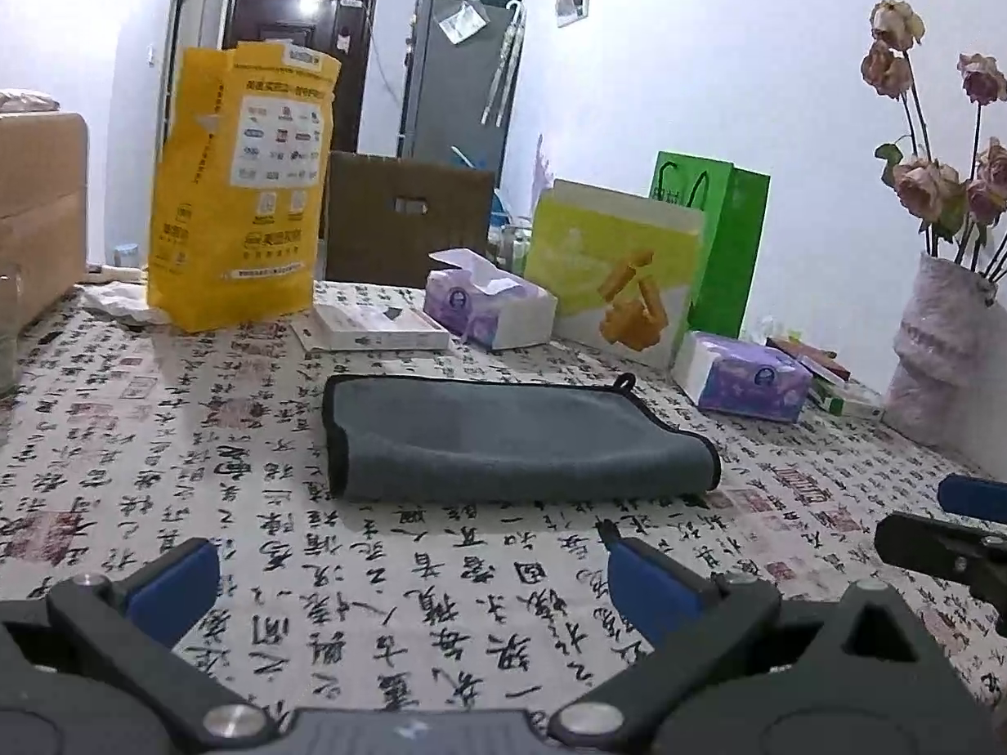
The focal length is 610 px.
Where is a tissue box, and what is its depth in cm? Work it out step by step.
Position in the image: (484, 304)
Opposite edges: (430, 274), (549, 338)
Apparent size = √((549 − 430)² + (338 − 274)²) = 135 px
Actual size ≈ 16.3 cm
Depth = focal length × actual size ÷ apparent size = 610 × 16.3 ÷ 135 = 73.7 cm
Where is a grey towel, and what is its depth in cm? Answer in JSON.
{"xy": [489, 426], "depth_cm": 47.3}
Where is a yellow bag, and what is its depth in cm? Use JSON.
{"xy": [239, 178], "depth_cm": 56.5}
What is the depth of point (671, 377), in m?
0.683
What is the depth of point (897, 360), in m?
0.756
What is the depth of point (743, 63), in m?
1.130
